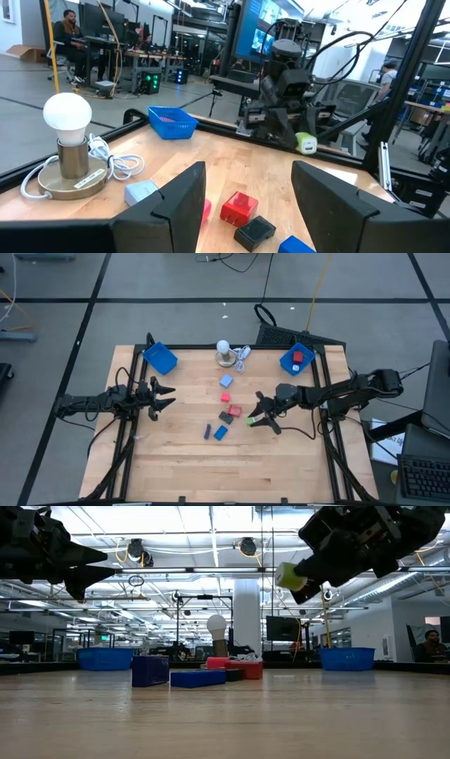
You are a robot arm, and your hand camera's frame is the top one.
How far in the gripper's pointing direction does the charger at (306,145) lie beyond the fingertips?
9.9 inches
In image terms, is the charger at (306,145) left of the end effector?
no
